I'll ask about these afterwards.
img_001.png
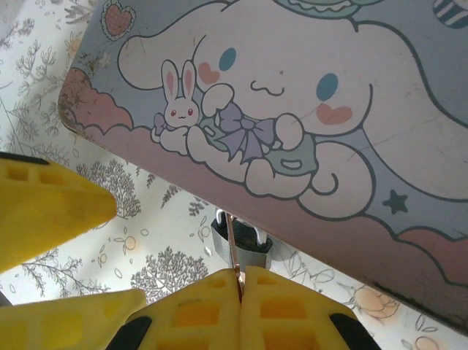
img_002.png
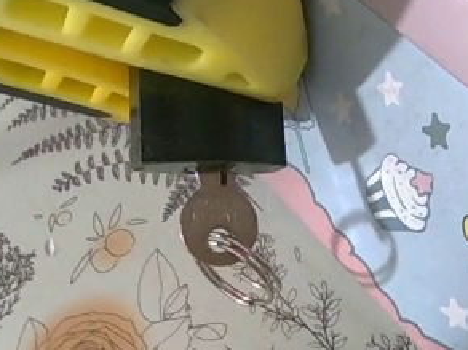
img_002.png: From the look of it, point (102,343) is 202 mm from the camera.
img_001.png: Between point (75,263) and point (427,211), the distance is 223 mm.
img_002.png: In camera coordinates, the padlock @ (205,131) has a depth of 126 mm.
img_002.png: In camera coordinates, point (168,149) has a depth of 123 mm.
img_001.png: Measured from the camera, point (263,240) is 138 mm away.
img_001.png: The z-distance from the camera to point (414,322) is 128 mm.
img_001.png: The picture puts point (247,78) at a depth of 90 mm.
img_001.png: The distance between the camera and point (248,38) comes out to 91 mm.
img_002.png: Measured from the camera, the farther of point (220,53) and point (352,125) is point (352,125).
